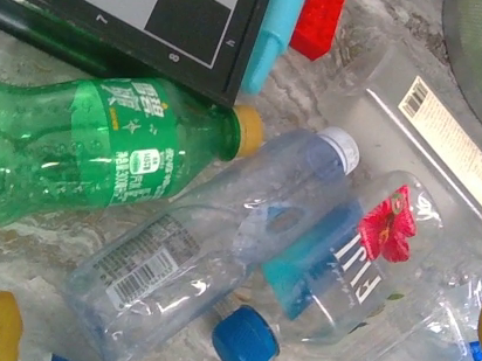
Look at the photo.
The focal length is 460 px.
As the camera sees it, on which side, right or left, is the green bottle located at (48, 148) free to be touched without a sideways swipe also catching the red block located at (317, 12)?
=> left
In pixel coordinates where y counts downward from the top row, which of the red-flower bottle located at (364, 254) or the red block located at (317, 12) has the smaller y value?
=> the red block
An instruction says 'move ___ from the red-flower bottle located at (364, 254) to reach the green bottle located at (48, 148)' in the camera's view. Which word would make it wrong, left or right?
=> right
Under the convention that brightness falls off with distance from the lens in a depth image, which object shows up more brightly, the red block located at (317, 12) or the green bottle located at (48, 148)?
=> the green bottle
